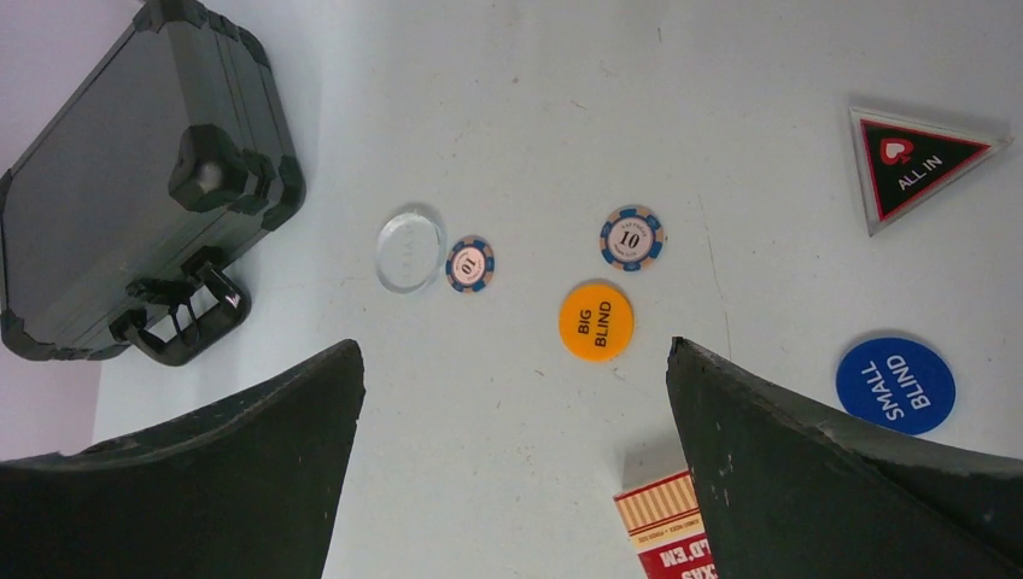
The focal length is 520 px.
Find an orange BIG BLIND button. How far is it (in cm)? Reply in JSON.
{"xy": [595, 320], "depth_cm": 33.2}
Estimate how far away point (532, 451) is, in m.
0.342
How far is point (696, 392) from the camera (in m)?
0.126
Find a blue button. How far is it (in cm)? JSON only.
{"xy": [896, 385], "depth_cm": 25.5}
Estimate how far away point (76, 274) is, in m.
0.449
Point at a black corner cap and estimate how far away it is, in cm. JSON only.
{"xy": [211, 171], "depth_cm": 38.9}
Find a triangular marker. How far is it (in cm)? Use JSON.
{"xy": [915, 153], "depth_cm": 26.0}
